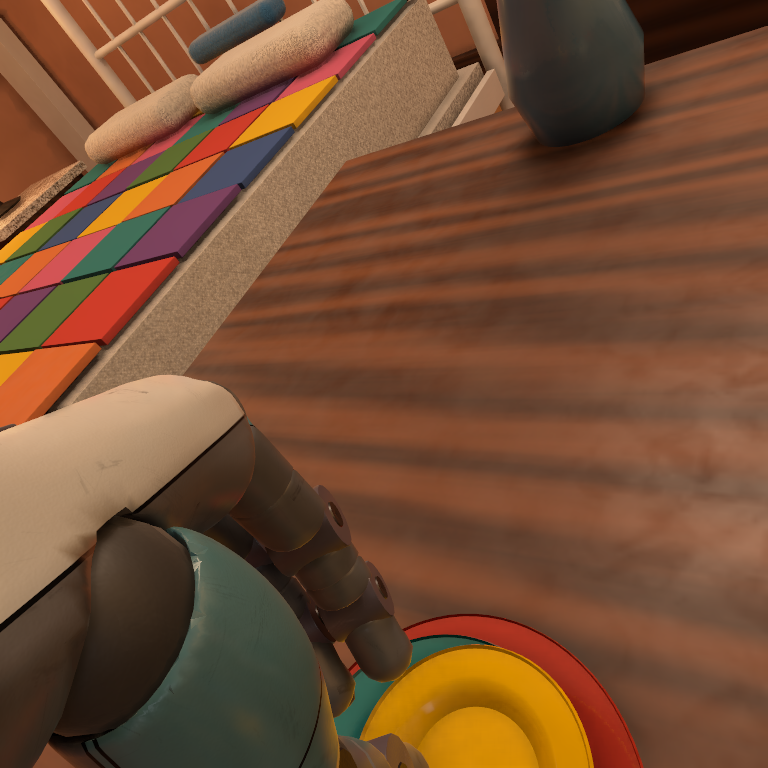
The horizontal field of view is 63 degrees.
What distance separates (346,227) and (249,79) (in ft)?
5.29

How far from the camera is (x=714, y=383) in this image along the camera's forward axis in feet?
1.05

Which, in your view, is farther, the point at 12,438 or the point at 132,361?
the point at 132,361

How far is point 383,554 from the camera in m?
0.35

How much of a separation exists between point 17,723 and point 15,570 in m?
0.02

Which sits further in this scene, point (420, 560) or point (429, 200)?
point (429, 200)

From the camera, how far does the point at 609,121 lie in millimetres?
541

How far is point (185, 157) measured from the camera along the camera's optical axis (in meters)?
1.98

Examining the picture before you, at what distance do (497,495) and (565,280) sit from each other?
0.577 feet

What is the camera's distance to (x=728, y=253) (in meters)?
0.38

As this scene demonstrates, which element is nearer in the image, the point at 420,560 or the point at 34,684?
the point at 34,684

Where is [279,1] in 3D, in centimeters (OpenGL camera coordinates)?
(-38.8, 142.0, -233.3)

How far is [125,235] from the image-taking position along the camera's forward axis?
165.0cm

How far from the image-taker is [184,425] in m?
0.12

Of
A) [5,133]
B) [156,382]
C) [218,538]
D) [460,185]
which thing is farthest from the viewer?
[5,133]

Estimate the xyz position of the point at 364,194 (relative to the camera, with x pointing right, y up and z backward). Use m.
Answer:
(-0.022, 0.218, -0.724)

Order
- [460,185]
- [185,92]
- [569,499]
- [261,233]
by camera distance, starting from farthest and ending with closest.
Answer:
[185,92] → [261,233] → [460,185] → [569,499]

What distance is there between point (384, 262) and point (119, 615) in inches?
20.64

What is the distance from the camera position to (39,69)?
4.15 meters

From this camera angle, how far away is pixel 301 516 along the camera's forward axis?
18.1cm

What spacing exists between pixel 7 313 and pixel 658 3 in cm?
169.4

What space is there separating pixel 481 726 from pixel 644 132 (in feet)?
1.56

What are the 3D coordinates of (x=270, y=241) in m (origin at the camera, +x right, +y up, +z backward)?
(-0.269, 0.337, -1.488)
